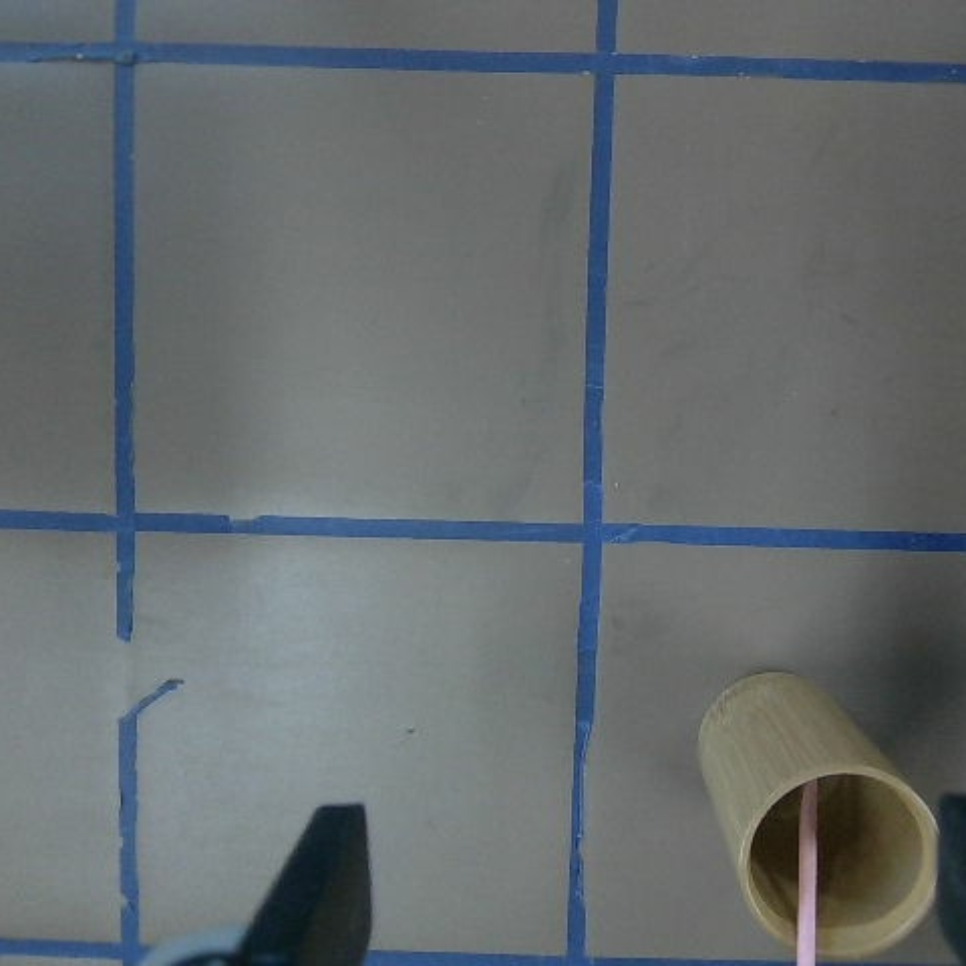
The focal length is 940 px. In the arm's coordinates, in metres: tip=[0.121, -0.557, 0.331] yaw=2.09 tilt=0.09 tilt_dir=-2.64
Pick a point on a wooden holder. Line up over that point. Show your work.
Wooden holder: pixel (771, 735)
Going straight down, the gripper lands at: (602, 578)
Offset right in the image ≈ 0.073 m
Offset up in the image ≈ -0.064 m
Image right, in the arm's axes = (cos(yaw), sin(yaw)) = (cos(2.09), sin(2.09)) = (-0.496, 0.868)
Image up, in the arm's axes = (-sin(yaw), cos(yaw)) = (-0.868, -0.496)
Move = offset right * image right + offset up * image up = 0.073 * (-0.496, 0.868) + (-0.064) * (-0.868, -0.496) = (0.019, 0.095) m
New position = tip + move = (0.121, -0.557) + (0.019, 0.095) = (0.140, -0.462) m
Length of the move = sqrt(0.019^2 + 0.095^2) = 0.097 m
Lined up before the move (within 0.02 m)? 0.097 >= 0.02, so no
